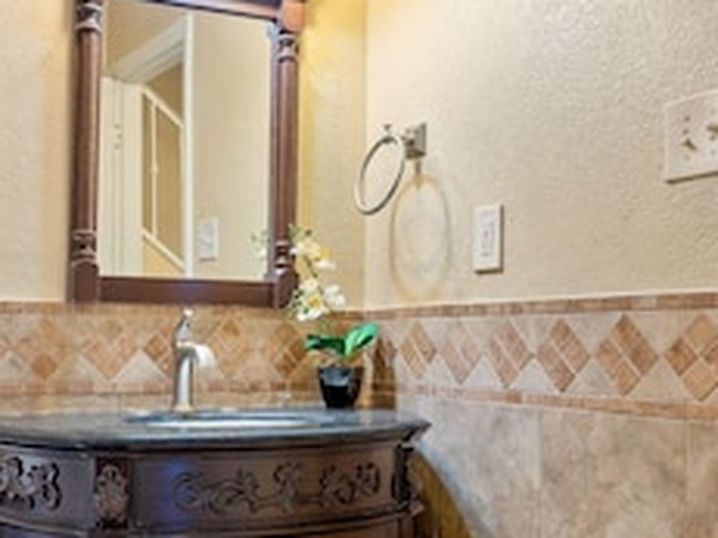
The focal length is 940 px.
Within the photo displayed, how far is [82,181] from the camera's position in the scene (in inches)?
77.4

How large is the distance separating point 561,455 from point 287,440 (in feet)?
1.65

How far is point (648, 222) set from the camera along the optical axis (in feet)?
5.34

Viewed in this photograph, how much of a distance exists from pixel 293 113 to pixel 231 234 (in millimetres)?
320

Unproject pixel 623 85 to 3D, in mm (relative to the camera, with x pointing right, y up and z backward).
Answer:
(422, 292, -1697)

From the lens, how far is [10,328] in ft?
6.11

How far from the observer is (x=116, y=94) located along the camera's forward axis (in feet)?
6.67

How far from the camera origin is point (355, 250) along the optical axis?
7.61 feet

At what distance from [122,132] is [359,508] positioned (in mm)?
959

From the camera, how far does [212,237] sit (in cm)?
213

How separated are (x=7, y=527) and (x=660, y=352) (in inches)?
44.5

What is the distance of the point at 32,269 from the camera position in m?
1.91

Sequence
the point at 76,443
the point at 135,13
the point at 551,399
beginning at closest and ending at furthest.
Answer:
the point at 76,443
the point at 551,399
the point at 135,13

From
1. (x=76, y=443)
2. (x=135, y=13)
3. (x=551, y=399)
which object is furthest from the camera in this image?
(x=135, y=13)

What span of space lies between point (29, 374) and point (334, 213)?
0.83 meters

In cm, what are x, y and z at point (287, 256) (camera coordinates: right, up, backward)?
(-17, 2, -219)

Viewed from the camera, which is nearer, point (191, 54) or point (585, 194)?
point (585, 194)

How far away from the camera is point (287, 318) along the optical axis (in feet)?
7.19

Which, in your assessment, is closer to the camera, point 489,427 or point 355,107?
point 489,427

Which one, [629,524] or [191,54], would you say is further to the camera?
[191,54]

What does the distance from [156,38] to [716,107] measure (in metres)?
1.16

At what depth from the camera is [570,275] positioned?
1752 mm

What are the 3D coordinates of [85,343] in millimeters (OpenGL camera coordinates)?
(-585, -159, -1940)
